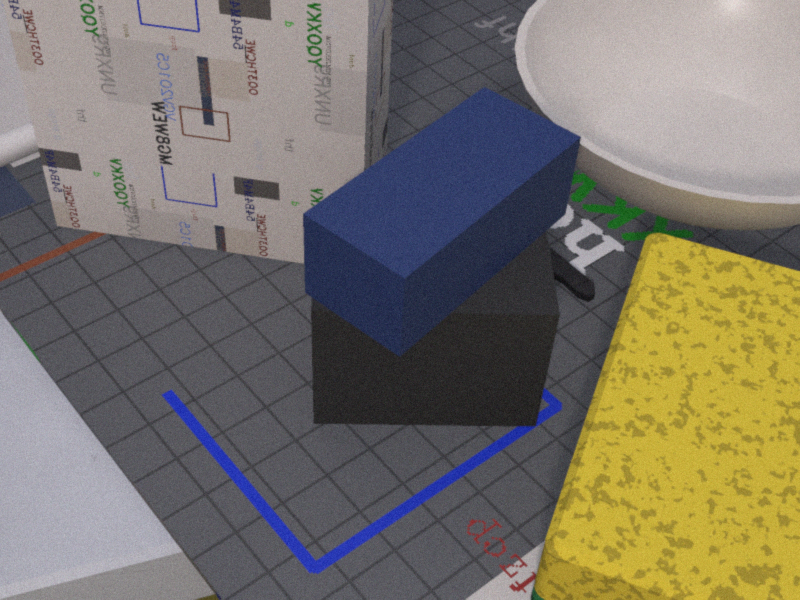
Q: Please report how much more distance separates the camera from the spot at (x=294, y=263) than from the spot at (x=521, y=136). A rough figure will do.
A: 0.06 m.
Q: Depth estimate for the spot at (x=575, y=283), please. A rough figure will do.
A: 0.32 m.
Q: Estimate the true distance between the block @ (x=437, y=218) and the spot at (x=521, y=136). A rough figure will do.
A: 0.04 m.
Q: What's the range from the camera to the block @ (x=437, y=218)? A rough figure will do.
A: 0.24 m.
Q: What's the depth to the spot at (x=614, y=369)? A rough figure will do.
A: 0.27 m.
